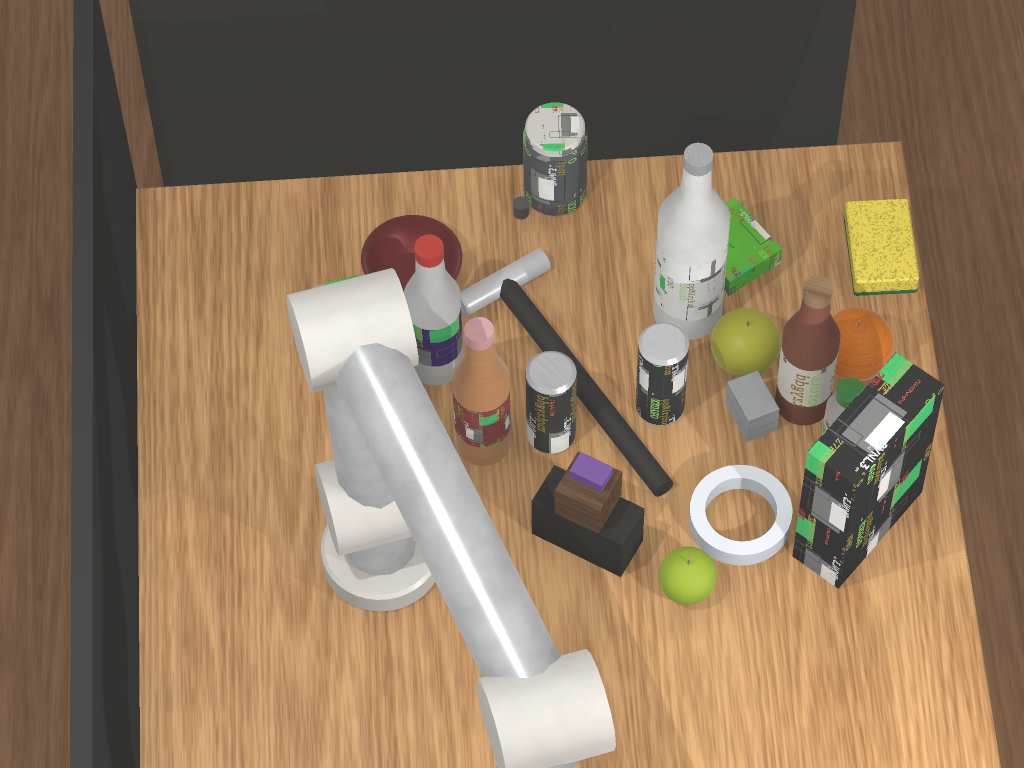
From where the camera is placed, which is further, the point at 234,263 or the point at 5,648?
the point at 5,648

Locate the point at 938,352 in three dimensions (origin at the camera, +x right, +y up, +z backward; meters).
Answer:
(0.617, 0.046, -4.531)

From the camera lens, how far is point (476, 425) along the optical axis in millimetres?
3285

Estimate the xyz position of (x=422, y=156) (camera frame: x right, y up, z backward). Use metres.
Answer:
(-0.119, 0.302, -4.157)

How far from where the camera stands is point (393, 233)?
137.16 inches

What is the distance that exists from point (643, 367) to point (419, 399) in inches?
17.13

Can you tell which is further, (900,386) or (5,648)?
(5,648)

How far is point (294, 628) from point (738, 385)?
21.26 inches

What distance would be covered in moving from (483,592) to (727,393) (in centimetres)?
60.4

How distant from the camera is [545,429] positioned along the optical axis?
10.884 feet

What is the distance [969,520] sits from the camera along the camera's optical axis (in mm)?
4391

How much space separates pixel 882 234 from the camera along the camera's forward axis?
11.382ft

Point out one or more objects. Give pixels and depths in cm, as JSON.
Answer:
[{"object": "bottle", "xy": [692, 249], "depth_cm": 328.0}, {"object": "hammer", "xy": [552, 341], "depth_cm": 340.8}]

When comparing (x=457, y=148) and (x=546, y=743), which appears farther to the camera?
(x=457, y=148)

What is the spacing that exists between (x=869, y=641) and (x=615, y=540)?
0.936 ft

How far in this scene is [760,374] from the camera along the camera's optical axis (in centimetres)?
335.8

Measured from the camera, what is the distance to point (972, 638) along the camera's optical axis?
324.9 cm

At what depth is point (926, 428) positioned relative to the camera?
3.186 meters
